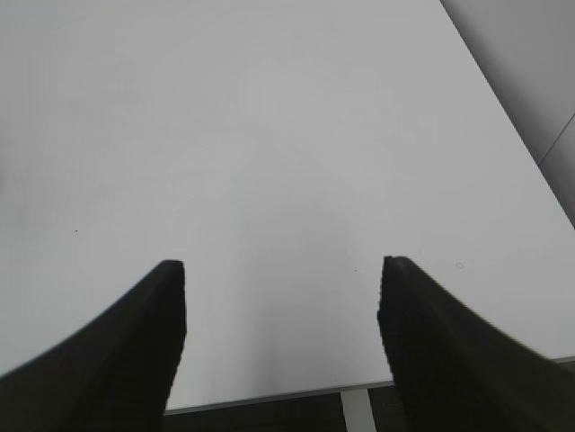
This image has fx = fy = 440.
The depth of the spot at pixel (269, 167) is 45 centimetres.
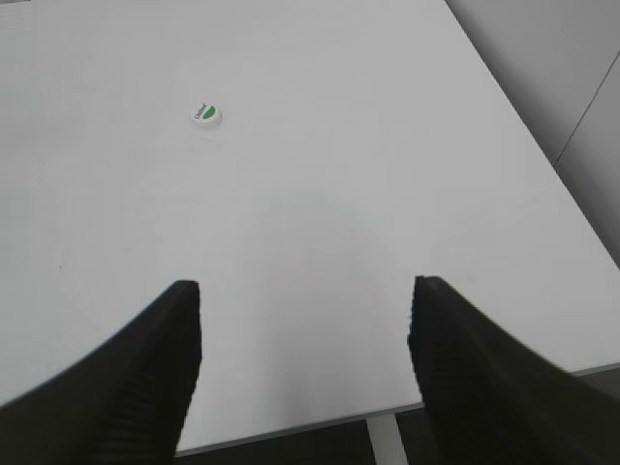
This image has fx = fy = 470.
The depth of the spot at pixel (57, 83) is 53 centimetres.
